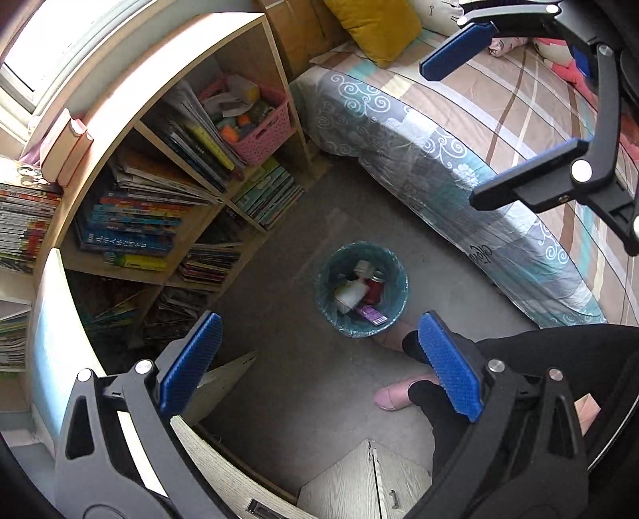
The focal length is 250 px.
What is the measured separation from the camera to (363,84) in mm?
537

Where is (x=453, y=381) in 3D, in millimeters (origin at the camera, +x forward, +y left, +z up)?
(75, -51, -51)

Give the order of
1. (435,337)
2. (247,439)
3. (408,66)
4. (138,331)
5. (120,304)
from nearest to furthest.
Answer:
(435,337)
(120,304)
(408,66)
(138,331)
(247,439)

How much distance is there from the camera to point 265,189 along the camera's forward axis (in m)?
0.777

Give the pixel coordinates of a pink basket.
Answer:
[255,123]

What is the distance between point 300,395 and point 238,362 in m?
0.300

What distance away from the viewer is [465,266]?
33.99 inches

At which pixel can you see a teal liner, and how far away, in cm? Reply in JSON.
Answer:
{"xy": [361, 289], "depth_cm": 78.3}

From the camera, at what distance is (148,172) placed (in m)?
0.367

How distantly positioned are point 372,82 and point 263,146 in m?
0.338

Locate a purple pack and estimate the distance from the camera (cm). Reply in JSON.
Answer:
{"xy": [371, 313], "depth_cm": 69.1}

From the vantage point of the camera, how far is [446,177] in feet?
1.753

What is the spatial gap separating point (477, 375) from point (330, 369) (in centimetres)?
88.2

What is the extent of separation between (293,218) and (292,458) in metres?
1.032

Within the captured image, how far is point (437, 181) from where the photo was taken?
57.3cm

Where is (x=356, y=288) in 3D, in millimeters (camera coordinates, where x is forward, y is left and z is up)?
(782, -114, -125)

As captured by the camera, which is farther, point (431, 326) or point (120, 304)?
point (120, 304)

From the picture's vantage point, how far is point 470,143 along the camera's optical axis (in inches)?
18.78

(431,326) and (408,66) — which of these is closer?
(431,326)

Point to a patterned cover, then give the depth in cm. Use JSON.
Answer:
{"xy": [459, 159], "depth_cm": 48.4}

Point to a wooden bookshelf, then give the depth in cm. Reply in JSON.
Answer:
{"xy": [167, 179], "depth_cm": 41.0}

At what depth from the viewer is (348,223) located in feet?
3.159
